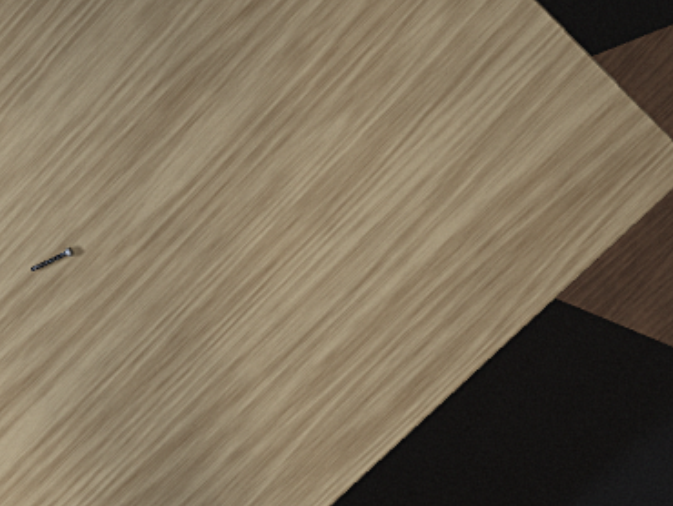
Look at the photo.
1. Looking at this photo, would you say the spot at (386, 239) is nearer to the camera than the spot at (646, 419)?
yes
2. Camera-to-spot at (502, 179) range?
around 35.3 centimetres
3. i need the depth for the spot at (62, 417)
around 34.3 centimetres
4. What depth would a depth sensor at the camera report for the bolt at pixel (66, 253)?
around 32.6 centimetres
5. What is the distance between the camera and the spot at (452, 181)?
around 35.0 centimetres
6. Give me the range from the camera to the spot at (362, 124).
around 34.1 centimetres
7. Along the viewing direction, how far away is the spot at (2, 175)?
around 32.2 centimetres
